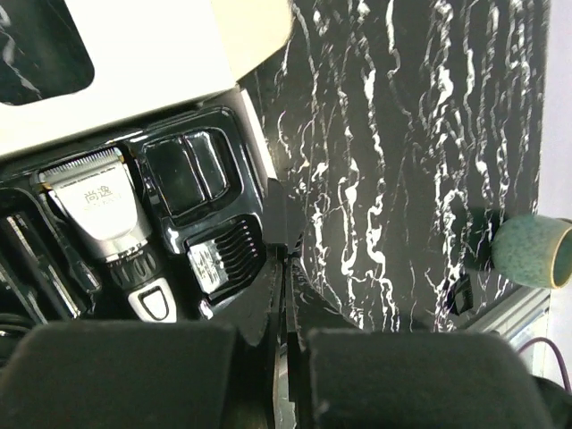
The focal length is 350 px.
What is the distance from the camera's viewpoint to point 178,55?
0.186m

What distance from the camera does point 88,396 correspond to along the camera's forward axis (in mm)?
30

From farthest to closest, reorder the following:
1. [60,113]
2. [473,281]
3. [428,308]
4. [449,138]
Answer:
[473,281]
[428,308]
[449,138]
[60,113]

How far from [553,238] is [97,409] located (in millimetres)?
573

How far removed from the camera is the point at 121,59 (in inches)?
6.77

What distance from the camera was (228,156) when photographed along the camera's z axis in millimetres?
222

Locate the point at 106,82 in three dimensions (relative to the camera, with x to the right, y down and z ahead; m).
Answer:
(-0.089, -0.067, 0.171)

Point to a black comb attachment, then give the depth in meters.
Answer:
(223, 256), 0.236 meters

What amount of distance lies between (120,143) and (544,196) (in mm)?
688

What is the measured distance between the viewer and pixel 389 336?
33mm

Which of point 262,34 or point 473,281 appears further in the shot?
point 473,281

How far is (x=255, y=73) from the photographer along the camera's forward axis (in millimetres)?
277

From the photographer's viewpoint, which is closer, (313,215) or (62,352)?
(62,352)

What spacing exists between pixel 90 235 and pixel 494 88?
0.513 meters

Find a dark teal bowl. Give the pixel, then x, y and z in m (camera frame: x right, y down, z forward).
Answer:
(533, 253), at (0.337, 0.049, 0.473)

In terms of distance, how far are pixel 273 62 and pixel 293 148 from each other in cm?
7.3

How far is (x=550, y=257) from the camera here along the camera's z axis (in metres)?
0.458

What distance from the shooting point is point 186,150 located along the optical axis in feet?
0.684

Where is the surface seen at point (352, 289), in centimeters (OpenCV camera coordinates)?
(7.1, 7.8, 38.0)
